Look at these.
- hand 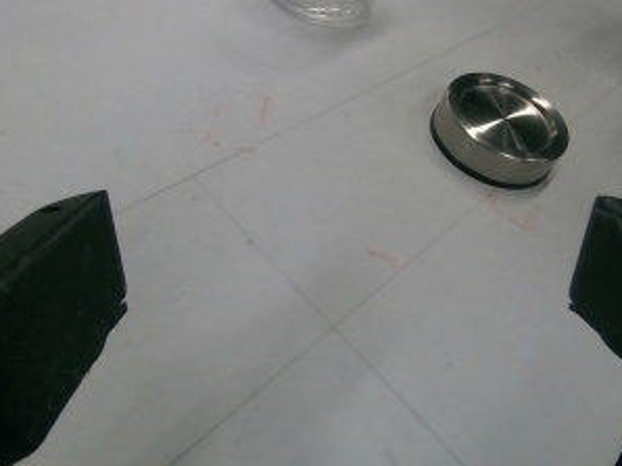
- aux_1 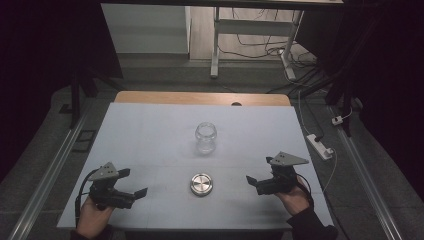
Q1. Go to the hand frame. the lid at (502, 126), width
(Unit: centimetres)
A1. 6.7 cm

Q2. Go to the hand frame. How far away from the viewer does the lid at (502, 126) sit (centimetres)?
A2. 24.3 cm

